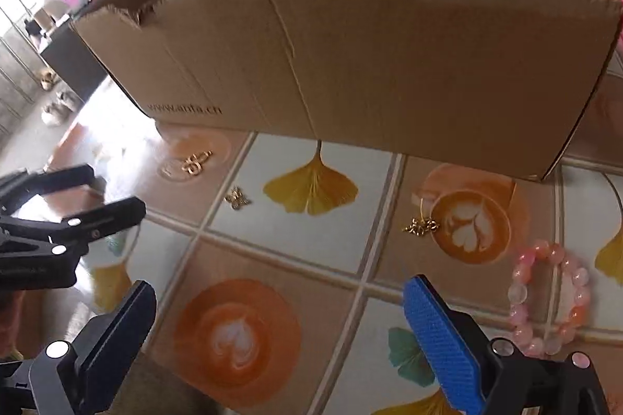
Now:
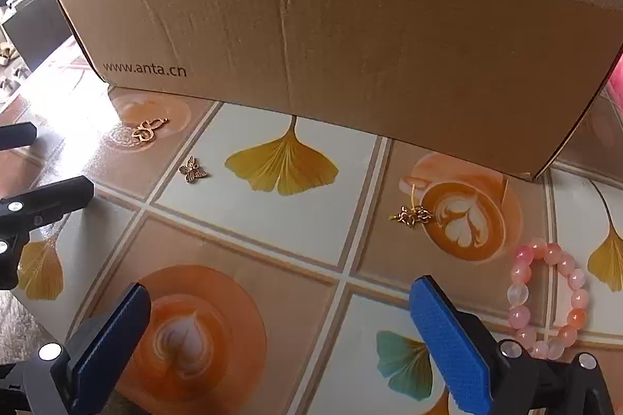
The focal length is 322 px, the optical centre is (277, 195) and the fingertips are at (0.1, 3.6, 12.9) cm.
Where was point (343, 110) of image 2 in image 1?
[359, 134]
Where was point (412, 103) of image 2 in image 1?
[416, 125]
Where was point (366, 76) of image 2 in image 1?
[372, 105]
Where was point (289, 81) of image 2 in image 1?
[308, 114]
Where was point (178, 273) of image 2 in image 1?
[229, 285]
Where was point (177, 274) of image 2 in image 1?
[229, 286]
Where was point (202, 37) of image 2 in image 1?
[228, 83]
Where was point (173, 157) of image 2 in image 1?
[219, 187]
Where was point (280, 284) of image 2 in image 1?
[310, 291]
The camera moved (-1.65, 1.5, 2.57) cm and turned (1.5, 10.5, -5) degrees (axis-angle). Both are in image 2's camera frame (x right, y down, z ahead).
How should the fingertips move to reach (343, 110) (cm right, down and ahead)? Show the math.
Match in image 1: (359, 134)
Lens distortion: small
Without the rotation = (359, 134) rotated by (-1.5, -10.5, 5) degrees = (303, 149)
Parallax in x = 303 - 343 = -40 px
Pixels from centre = 303 - 277 = 26 px
Depth = (focal length × move right - pixels from centre × move ahead) / parallax = (322 × (-1.65) - 26 × 2.57) / (-40) = (-531.3 - 66.82) / (-40) = -598.12 / (-40) = 15.0 cm
Right of the camera ≈ 3.2 cm
Down from the camera ≈ -4.1 cm
From the fingertips = (right, down, depth) - fingertips = (3.2, -4.1, 15.0) - (0.1, 3.6, 12.9) = (3.1, -7.7, 2.1) cm
Between the fingers? no
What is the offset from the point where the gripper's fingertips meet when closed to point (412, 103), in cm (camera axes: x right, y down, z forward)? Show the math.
Match in image 1: (416, 125)
Lens distortion: large, but it has little effect on this depth
Without the rotation = (416, 125) rotated by (-1.5, -10.5, 5) degrees = (355, 147)
Parallax in x = 355 - 412 = -57 px
Pixels from centre = 355 - 277 = 78 px
Depth = (focal length × move right - pixels from centre × move ahead) / parallax = (322 × (-1.65) - 78 × 2.57) / (-57) = (-531.3 - 200.46) / (-57) = -731.76 / (-57) = 12.8 cm
Right of the camera ≈ 5.9 cm
Down from the camera ≈ -4.1 cm
From the fingertips = (right, down, depth) - fingertips = (5.9, -4.1, 12.8) - (0.1, 3.6, 12.9) = (5.8, -7.7, -0.1) cm
Between the fingers? no
